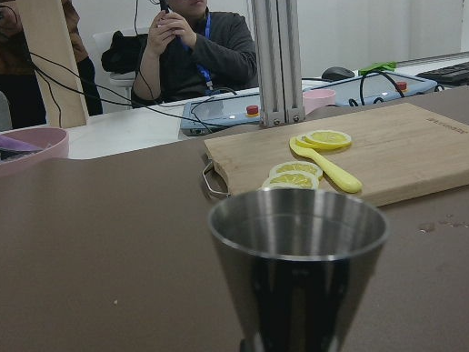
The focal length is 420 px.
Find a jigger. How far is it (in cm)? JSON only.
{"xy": [314, 231], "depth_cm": 21.3}
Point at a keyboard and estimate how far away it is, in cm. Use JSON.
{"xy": [456, 74], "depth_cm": 117.1}
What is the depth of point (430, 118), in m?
0.586
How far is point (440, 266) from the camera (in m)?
0.323
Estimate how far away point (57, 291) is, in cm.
34.0
